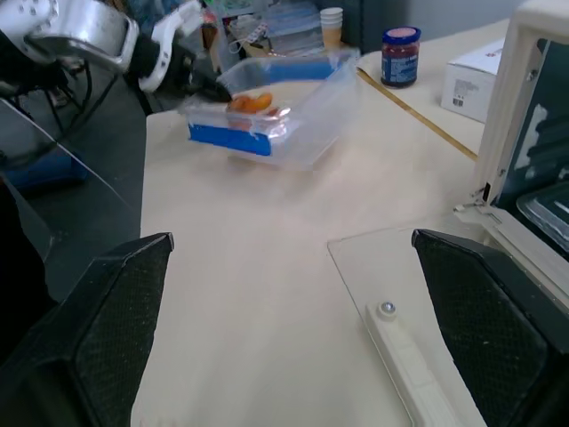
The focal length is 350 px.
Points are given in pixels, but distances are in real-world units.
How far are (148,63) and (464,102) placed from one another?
15.85 inches

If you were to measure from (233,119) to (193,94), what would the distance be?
0.098 metres

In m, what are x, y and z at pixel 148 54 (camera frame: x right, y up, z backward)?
(-0.141, 0.171, -0.384)

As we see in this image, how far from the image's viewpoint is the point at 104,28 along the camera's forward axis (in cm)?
34.8

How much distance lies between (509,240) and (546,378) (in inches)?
10.02

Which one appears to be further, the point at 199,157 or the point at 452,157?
the point at 199,157

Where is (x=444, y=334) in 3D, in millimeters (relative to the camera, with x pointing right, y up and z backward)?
(41, -30, -85)

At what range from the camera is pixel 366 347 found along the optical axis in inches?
10.49

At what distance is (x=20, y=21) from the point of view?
0.326 m

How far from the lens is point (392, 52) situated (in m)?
0.543

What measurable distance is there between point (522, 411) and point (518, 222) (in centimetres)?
24.9

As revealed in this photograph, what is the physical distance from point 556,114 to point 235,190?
334 mm

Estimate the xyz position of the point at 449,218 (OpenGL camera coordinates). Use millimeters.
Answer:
(170, -7, -347)

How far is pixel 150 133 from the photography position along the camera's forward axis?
62.9 cm

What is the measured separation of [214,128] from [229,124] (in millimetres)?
27

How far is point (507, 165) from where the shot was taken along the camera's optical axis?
276 mm

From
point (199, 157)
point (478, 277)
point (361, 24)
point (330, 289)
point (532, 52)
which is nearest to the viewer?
point (478, 277)

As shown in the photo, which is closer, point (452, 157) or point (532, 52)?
point (532, 52)

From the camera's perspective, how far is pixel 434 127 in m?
0.482

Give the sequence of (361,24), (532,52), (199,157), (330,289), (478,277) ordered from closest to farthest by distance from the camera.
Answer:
(478,277) < (532,52) < (330,289) < (199,157) < (361,24)

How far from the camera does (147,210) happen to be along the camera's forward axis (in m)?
0.461

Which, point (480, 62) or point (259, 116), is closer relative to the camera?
point (259, 116)

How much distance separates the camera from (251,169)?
48.7cm
